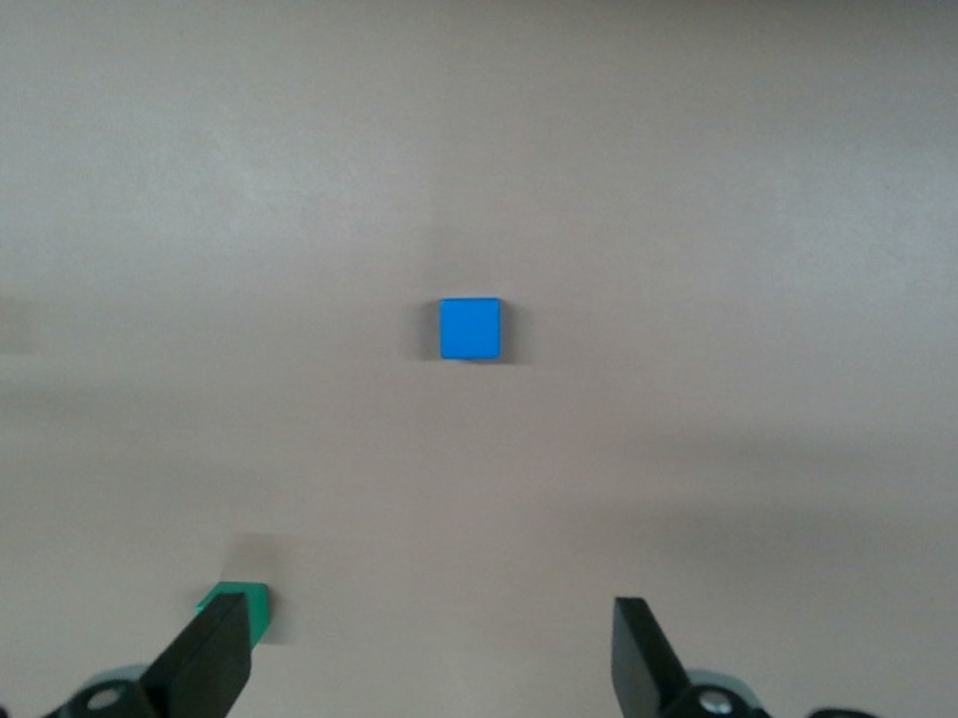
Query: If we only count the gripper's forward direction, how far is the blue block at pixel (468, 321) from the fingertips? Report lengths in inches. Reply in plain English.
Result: In the gripper's forward direction, the gap from the tips to the blue block at pixel (468, 321) measures 14.3 inches.
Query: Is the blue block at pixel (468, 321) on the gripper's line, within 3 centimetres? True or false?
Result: False.
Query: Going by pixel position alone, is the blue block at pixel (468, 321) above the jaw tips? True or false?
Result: True.
